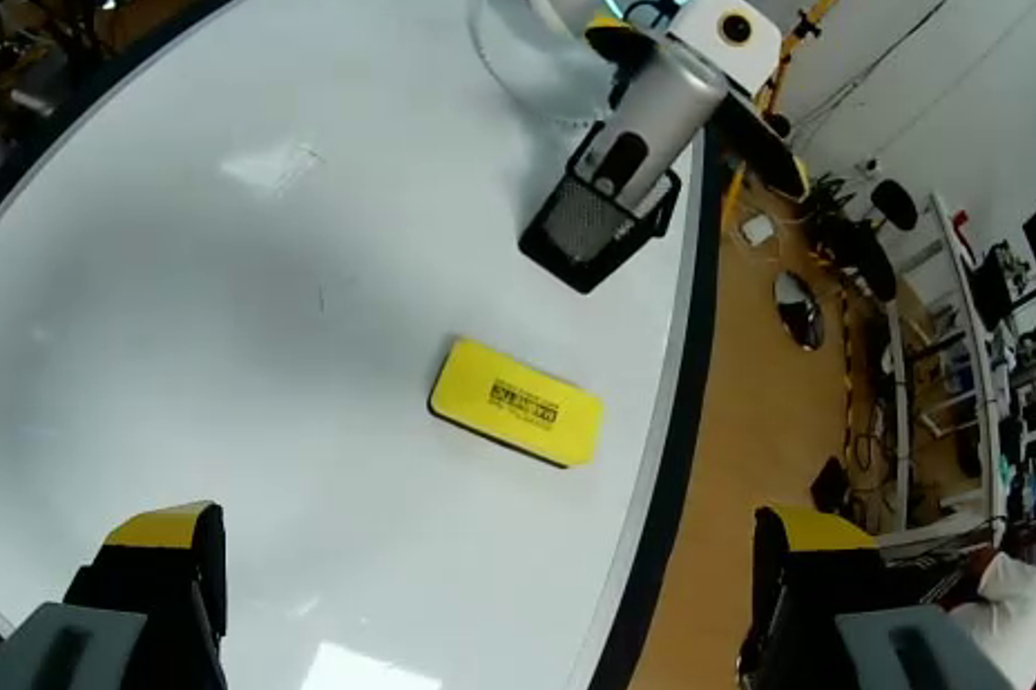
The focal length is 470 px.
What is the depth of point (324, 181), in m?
0.341
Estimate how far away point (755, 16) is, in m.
0.255
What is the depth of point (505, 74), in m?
0.468
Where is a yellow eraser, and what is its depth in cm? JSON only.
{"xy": [485, 394], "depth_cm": 28.9}
